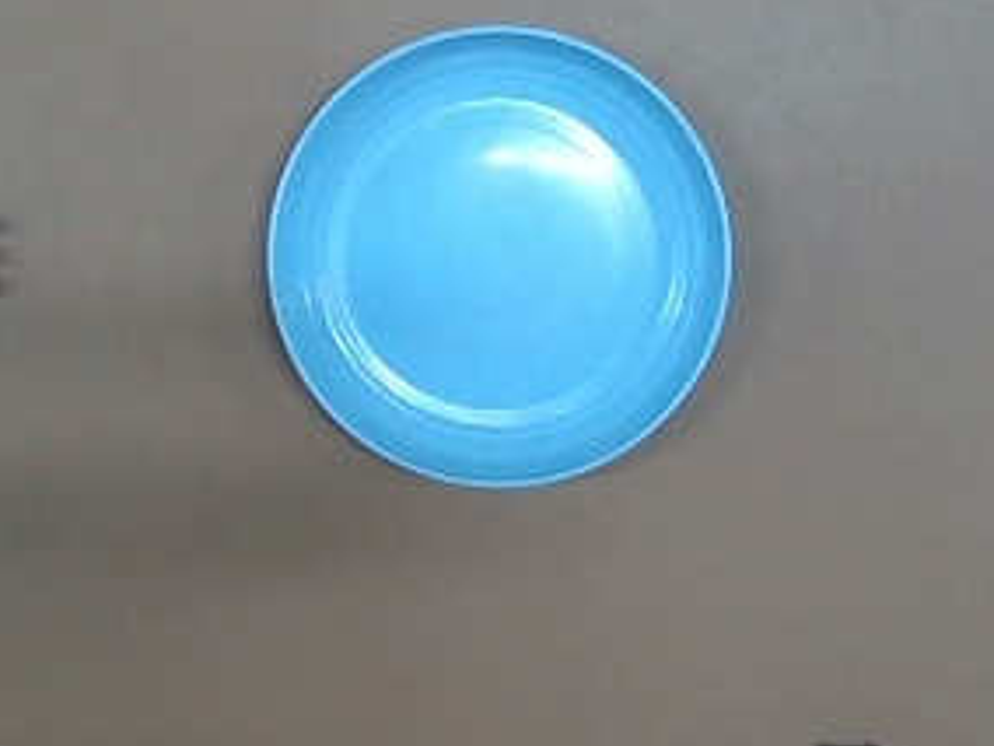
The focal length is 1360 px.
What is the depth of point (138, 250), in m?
0.602
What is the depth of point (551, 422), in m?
0.597
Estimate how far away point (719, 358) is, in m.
0.603
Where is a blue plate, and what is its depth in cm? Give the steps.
Position in the image: (495, 232)
Edge pixels: (271, 257), (729, 257)
Size in the image = 729 − 271 = 458 px
Physical size ≈ 19.6 cm
Depth = focal length × physical size / size in the image = 1360 × 19.6 / 458 = 58.2 cm
